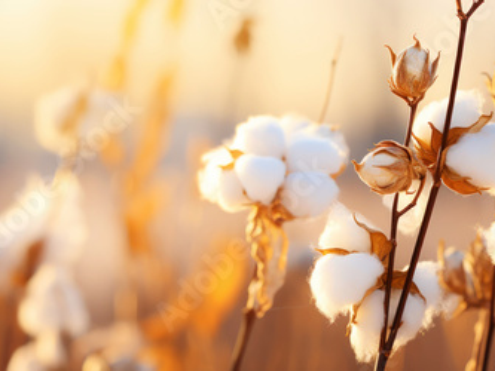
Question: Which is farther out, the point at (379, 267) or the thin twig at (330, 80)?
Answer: The thin twig at (330, 80).

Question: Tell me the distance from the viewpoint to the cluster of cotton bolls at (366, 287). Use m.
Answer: ~0.499 m.

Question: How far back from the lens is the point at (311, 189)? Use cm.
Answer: ~59.1 cm.

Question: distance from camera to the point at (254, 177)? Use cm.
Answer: ~59.0 cm.

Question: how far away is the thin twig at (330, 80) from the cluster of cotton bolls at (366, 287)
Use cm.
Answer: ~13.9 cm.

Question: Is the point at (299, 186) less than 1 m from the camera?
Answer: Yes.

